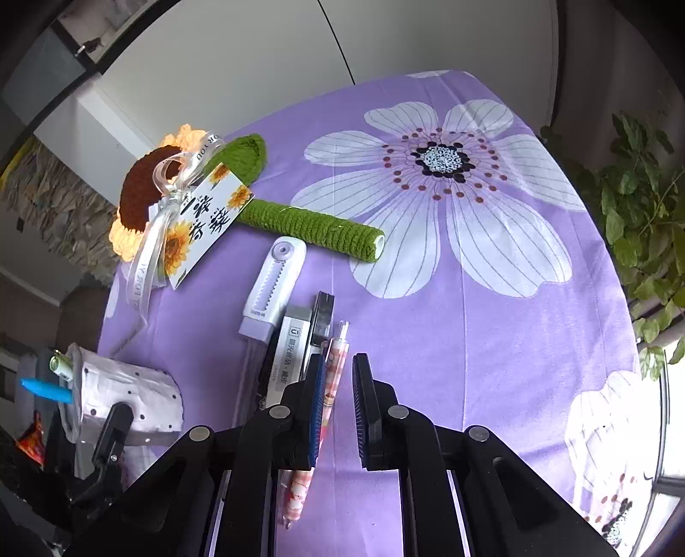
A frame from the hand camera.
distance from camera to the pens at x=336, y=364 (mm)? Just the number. 142
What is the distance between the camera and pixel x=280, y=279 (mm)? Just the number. 166
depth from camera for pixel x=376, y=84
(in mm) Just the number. 269
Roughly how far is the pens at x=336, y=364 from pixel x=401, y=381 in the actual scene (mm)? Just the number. 37
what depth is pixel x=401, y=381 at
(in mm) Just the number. 135
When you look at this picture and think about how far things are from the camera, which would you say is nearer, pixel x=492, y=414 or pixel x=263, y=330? pixel x=492, y=414
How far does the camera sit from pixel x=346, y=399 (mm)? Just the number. 141
